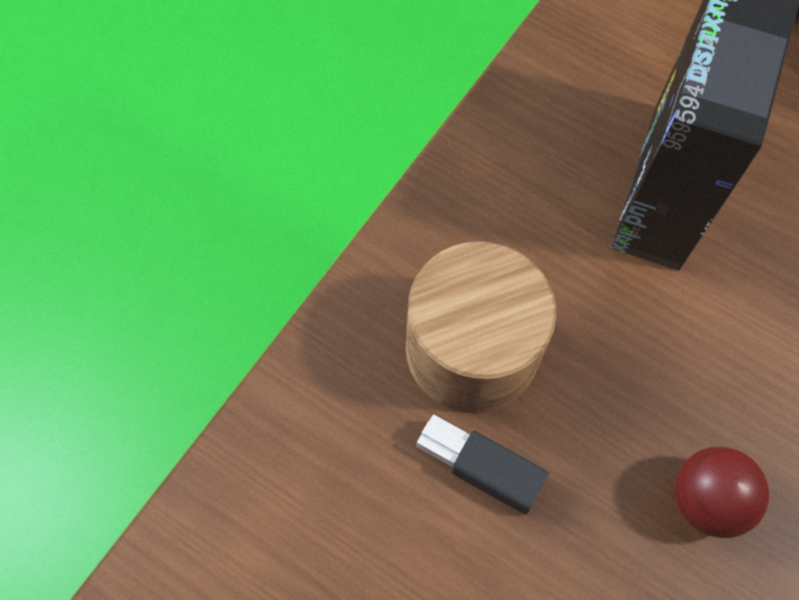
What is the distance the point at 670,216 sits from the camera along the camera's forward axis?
0.345 meters

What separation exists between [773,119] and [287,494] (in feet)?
0.827

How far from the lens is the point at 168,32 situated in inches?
61.24

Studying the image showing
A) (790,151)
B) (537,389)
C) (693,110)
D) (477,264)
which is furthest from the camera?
(790,151)

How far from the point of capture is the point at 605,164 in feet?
1.298

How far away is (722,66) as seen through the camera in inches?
11.98

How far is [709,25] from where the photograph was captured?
310 mm

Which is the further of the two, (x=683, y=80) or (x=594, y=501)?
(x=594, y=501)

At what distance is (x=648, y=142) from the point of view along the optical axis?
37.3cm

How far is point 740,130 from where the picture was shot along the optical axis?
295 mm

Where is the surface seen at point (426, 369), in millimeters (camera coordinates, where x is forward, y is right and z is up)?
(333, 9, -24)

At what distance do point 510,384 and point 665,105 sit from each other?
0.118 metres

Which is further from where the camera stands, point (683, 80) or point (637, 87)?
point (637, 87)

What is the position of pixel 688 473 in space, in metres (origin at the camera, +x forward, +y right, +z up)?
(0.323, 0.097, -0.058)

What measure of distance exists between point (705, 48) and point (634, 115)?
9.9 cm

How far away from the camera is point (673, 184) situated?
327mm

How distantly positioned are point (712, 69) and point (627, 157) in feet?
0.311
